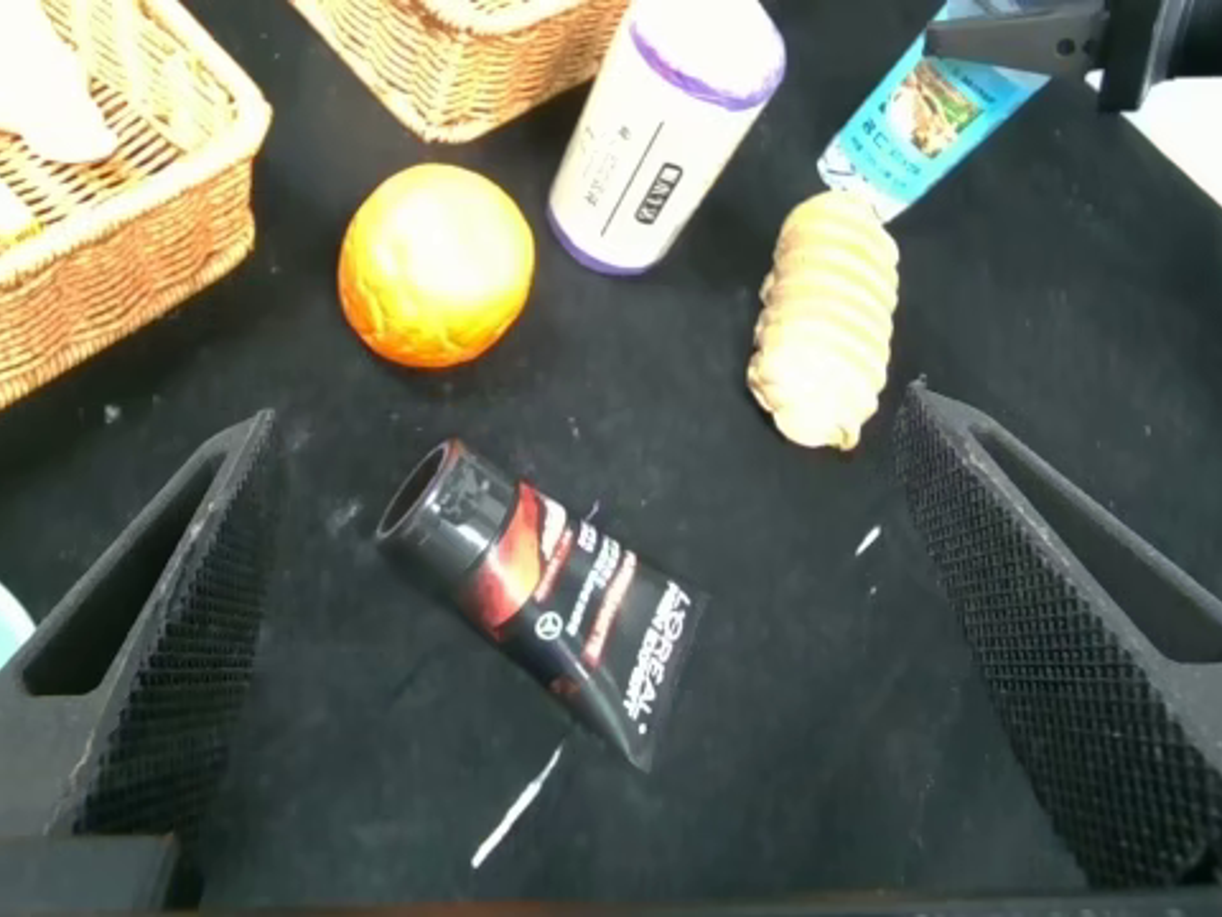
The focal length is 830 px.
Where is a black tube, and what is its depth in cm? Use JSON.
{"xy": [571, 602], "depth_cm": 28.5}
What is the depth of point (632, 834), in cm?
28.8
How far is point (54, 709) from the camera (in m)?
0.07
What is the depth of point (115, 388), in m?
0.29
